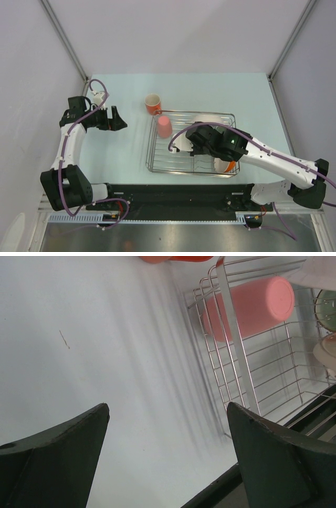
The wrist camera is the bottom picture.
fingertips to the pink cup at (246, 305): 0.177 m
